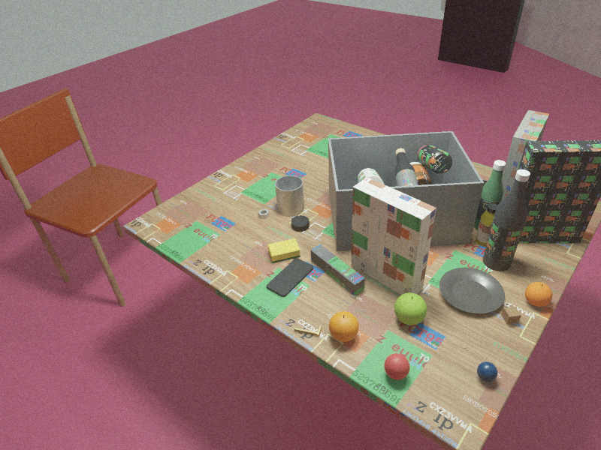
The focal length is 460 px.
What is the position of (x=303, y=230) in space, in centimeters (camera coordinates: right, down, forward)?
(1.1, 1.8, 145.0)

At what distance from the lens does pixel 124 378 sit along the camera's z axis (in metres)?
1.835

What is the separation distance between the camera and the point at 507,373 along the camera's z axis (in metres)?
1.025

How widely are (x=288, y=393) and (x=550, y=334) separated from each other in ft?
3.643

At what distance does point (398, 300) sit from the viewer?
113.0 cm

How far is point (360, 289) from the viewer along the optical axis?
1231mm

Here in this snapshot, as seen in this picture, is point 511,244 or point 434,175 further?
point 434,175

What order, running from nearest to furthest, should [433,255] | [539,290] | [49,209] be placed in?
[539,290] < [433,255] < [49,209]

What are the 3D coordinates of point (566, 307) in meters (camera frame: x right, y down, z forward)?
(1.164, 0.364, 1.994)

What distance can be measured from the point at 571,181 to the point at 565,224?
15.2 cm

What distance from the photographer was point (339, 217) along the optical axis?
128.9 cm

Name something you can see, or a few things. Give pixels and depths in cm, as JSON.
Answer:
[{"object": "phone", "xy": [289, 277], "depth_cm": 128.4}, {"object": "sponge", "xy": [284, 250], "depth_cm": 134.0}, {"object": "ball", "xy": [397, 366], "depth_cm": 99.6}, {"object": "cylinder", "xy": [300, 223], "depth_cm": 144.8}]

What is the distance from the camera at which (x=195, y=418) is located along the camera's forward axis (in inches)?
66.32

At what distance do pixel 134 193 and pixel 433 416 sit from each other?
1.589 meters

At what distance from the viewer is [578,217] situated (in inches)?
50.51

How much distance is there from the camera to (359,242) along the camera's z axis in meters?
1.242

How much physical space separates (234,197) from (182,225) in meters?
0.213
